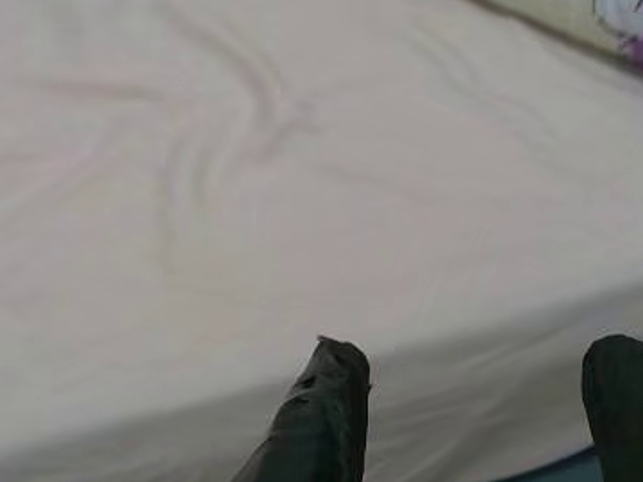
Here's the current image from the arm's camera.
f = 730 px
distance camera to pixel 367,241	0.43 m
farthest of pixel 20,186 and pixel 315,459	pixel 20,186
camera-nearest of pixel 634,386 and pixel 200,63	pixel 634,386
